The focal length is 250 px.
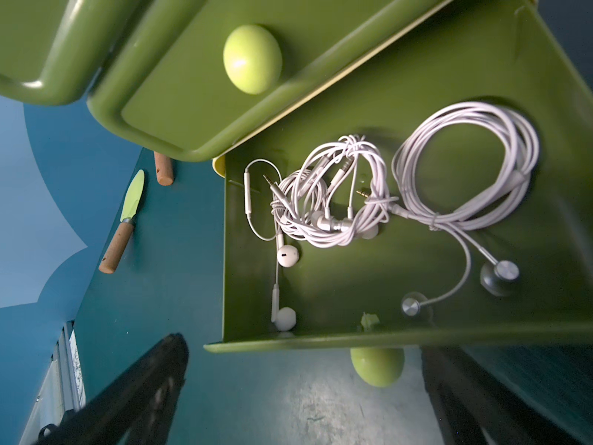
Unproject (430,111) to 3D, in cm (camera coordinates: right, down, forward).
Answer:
(7.6, -5.9, 13.9)

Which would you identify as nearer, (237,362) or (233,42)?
(233,42)

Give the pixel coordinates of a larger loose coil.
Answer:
(468,166)

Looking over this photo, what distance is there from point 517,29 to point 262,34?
0.119m

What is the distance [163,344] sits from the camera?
86 mm

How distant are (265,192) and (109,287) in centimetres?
42.7

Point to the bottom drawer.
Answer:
[325, 340]

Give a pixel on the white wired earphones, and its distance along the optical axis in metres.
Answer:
(329, 200), 0.180 metres

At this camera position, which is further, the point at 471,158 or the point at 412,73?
the point at 412,73

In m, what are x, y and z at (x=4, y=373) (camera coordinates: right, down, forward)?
(-0.597, 0.287, 0.521)

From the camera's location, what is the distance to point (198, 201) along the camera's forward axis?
331 millimetres

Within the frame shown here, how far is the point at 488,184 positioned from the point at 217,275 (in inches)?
9.50

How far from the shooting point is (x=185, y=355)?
10.1 cm

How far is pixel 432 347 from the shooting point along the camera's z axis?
92 mm

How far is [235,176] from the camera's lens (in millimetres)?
184

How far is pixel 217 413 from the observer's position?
0.223m

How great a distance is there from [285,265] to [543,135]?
0.161m

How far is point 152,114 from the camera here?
0.421 feet

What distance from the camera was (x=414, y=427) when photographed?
13.5 centimetres

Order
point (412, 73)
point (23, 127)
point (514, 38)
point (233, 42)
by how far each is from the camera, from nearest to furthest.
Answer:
point (233, 42)
point (514, 38)
point (412, 73)
point (23, 127)
